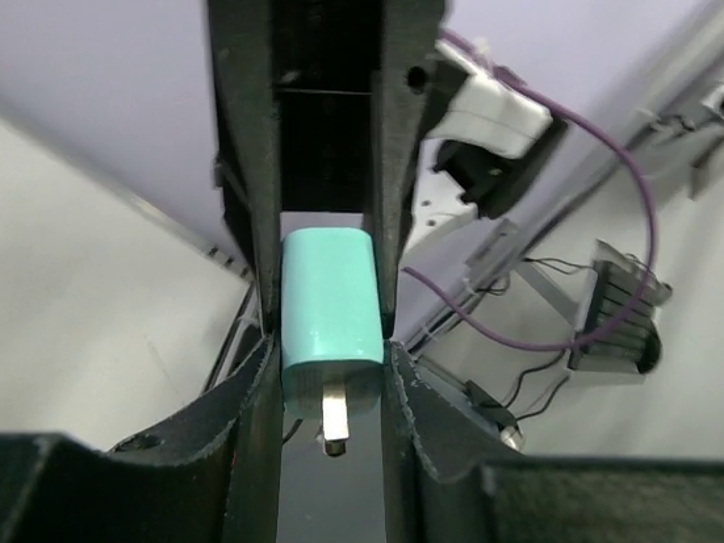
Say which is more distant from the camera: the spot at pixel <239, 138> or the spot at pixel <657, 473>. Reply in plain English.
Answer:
Probably the spot at pixel <239, 138>.
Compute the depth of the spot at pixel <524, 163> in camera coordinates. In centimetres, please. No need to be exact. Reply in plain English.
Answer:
Estimated at 50 centimetres.
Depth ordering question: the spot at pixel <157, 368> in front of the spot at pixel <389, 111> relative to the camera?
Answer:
No.
